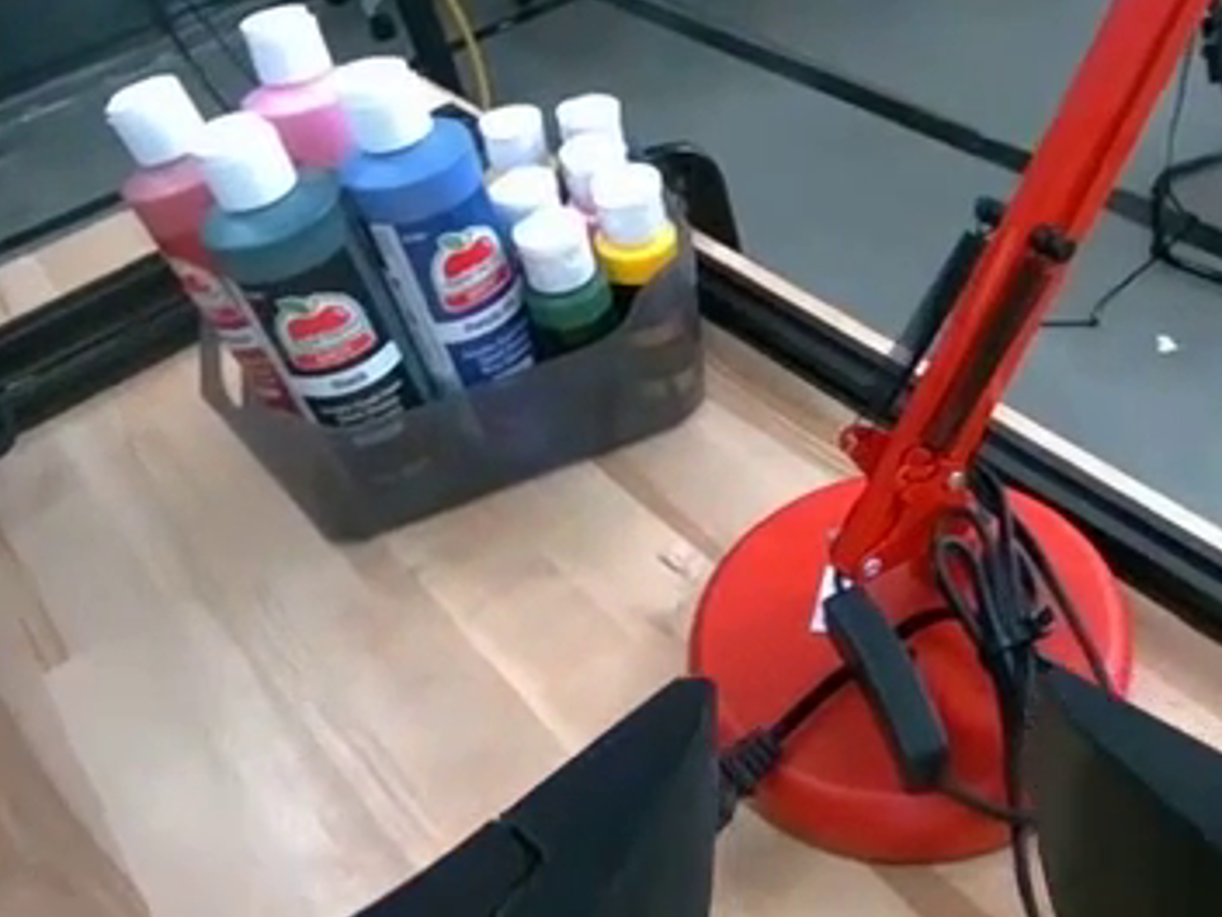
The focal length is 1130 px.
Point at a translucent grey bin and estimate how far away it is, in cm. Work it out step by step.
Pixel: (602, 397)
Opposite edges: (251, 452), (699, 355)
Size in pixels = √((699 - 251)² + (452 - 355)²) = 458 px
True size ≈ 18.2 cm
Distance = focal length × true size / size in pixels = 1130 × 18.2 / 458 = 44.9 cm
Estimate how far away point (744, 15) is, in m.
2.802
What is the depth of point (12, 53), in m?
3.084
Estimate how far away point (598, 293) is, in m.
0.440
